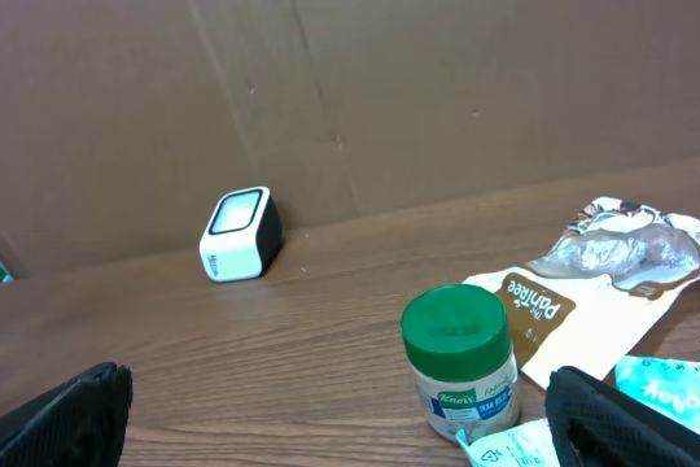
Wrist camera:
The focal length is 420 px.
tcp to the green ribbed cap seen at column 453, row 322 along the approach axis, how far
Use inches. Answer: 5 in.
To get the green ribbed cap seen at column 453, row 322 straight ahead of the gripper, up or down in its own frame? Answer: Down.
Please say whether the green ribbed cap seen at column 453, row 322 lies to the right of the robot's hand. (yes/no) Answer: yes
